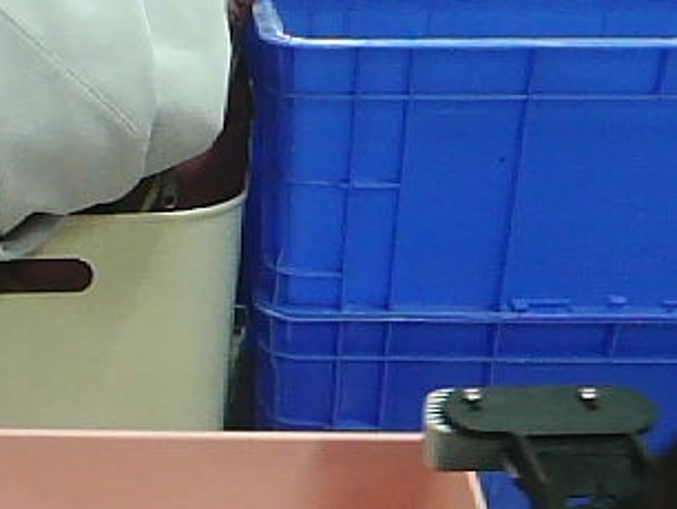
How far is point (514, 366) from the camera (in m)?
0.664
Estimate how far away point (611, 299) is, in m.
0.645
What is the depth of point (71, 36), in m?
0.499
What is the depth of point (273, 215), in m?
0.651
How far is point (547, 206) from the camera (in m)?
0.620
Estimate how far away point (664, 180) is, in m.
0.614
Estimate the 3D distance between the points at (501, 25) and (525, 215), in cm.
31.4
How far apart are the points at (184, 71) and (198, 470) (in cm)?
19.6
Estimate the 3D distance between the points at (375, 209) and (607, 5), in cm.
38.0
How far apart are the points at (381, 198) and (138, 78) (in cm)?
17.0
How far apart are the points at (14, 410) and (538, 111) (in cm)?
34.6
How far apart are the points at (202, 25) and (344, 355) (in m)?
0.216
